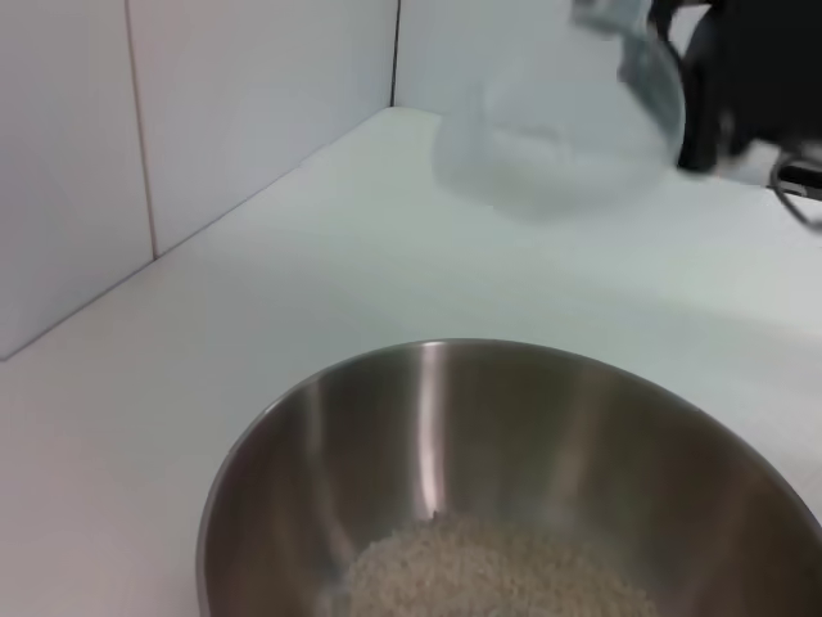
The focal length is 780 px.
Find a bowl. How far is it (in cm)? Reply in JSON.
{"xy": [489, 429], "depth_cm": 37.6}
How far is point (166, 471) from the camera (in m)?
0.401
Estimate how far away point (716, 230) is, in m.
0.659
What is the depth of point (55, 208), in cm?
46.3
